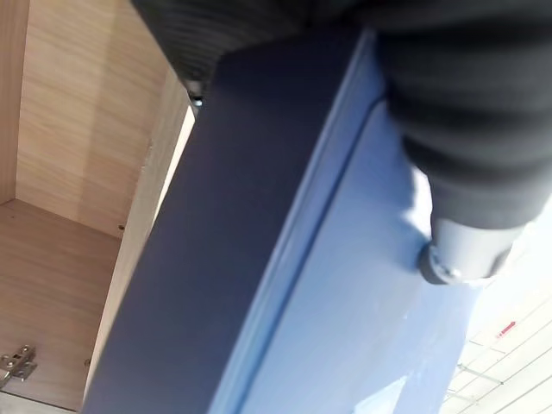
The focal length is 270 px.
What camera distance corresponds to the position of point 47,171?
1.417ft

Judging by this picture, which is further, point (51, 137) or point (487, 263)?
point (51, 137)

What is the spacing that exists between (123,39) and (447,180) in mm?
431

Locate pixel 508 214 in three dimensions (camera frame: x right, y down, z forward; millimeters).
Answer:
(52, -2, 62)

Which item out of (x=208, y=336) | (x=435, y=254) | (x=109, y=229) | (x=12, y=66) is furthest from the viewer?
(x=109, y=229)

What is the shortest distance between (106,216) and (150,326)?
486mm

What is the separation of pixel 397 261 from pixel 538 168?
40mm

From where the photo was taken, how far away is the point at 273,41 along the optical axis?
2.46 inches

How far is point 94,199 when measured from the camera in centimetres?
45.6

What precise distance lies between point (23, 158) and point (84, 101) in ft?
0.495

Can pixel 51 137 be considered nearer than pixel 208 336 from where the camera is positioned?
No

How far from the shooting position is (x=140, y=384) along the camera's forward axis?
2.75 inches

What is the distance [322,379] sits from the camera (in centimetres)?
7.8

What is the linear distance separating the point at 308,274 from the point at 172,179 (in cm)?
4.5

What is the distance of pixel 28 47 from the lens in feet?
1.138

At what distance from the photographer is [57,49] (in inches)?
13.74

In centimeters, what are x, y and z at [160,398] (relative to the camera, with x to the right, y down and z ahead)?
(-3.0, 4.3, 6.6)

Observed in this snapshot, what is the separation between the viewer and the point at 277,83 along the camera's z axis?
6.1 cm

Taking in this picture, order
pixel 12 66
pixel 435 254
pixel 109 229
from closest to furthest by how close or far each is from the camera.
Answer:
pixel 435 254
pixel 12 66
pixel 109 229

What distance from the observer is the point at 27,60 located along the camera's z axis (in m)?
0.354

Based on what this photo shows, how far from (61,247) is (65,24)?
318 mm

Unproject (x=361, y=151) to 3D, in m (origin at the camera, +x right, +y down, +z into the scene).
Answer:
(0.017, -0.015, 0.058)

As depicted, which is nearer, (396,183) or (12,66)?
(396,183)
